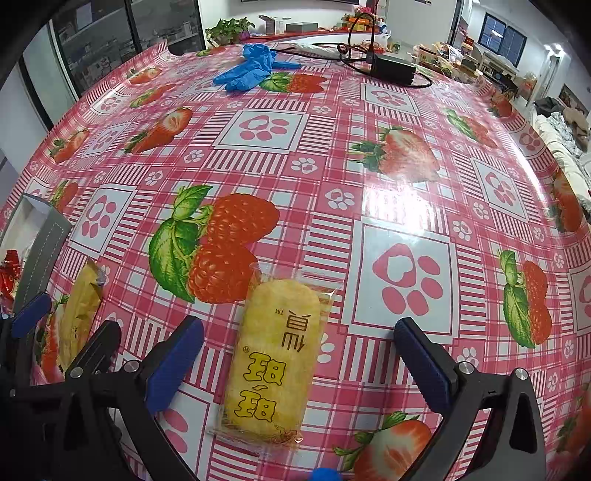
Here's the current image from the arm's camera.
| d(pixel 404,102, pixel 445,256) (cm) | 22 |
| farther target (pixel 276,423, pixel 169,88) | pixel 169,88 |
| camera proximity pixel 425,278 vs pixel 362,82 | pixel 425,278 |
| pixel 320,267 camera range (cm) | 12 |
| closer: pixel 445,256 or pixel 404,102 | pixel 445,256 |
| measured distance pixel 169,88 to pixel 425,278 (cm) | 43 |
